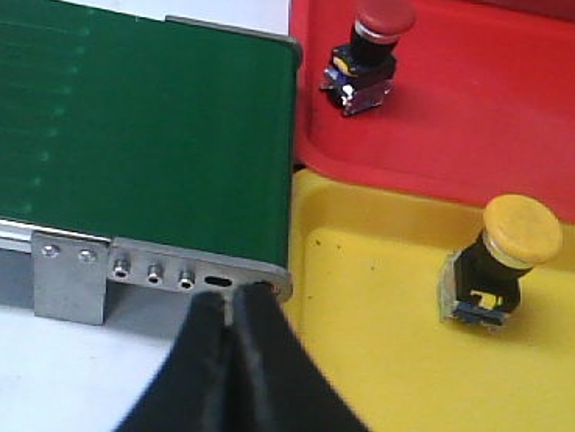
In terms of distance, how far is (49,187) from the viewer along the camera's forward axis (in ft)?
1.093

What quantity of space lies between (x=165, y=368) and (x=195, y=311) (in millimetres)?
16

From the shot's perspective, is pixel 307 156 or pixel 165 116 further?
pixel 307 156

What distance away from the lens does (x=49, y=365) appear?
36.1 cm

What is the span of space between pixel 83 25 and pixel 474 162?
25.6cm

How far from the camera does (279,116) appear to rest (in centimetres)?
39.1

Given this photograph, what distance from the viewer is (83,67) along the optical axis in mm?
380

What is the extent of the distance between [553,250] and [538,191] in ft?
0.438

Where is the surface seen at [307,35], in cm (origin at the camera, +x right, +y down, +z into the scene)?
(1.4, -11.8, 49.5)

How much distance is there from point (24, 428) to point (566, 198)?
1.119 feet

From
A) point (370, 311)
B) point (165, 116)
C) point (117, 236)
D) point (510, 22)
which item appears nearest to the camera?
point (117, 236)

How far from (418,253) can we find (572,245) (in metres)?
0.085

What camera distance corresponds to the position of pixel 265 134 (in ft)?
1.250

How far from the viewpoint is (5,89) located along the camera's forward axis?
0.360 m

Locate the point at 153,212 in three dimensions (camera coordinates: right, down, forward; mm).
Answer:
(-59, -1, 338)

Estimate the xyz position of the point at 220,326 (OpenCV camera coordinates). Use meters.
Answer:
(-0.009, 0.014, 0.100)

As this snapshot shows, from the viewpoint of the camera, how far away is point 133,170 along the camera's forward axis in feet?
1.147

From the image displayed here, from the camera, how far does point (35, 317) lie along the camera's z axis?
373 mm

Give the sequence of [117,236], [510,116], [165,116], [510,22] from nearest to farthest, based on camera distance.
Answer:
[117,236]
[165,116]
[510,116]
[510,22]

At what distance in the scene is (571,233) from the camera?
44.3cm

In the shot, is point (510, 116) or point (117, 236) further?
point (510, 116)

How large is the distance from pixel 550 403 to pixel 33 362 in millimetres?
254

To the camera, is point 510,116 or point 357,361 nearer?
point 357,361
